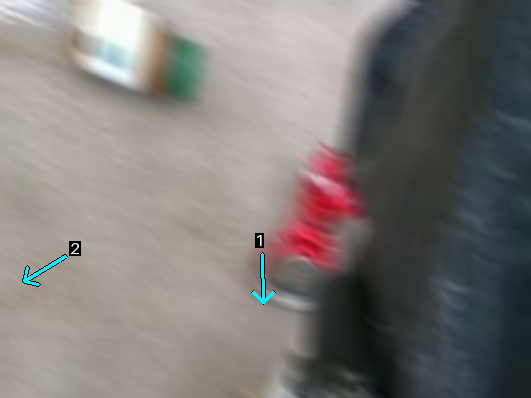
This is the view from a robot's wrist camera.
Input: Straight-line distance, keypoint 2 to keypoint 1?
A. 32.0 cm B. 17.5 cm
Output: B
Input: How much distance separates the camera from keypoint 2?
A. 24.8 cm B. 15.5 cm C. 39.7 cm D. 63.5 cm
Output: C
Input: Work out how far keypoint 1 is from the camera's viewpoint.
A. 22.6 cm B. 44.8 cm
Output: B
